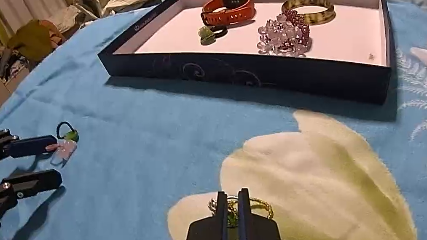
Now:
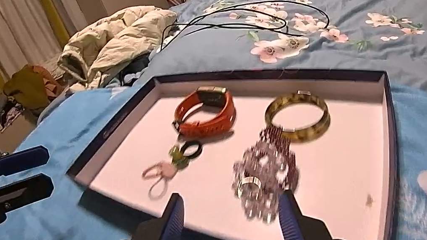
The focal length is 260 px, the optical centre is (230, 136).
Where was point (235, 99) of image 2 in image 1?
[254, 3]
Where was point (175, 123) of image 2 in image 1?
[202, 14]
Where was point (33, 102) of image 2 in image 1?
[38, 54]
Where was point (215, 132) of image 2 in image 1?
[239, 19]
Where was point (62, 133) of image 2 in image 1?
[85, 45]
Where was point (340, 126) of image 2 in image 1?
[344, 19]
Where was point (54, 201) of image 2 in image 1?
[78, 89]
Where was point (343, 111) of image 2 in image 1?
[346, 11]
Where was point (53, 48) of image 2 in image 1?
[59, 3]
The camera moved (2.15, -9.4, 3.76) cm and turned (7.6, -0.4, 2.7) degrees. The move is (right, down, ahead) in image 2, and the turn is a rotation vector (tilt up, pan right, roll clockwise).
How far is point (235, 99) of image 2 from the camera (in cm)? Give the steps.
Same point in image 1: (254, 3)
Lens distortion: too large to triangulate
Depth ≈ 30.0 cm
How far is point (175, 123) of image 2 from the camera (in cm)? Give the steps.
Same point in image 1: (202, 14)
Lens distortion: too large to triangulate
Depth ≈ 27.1 cm
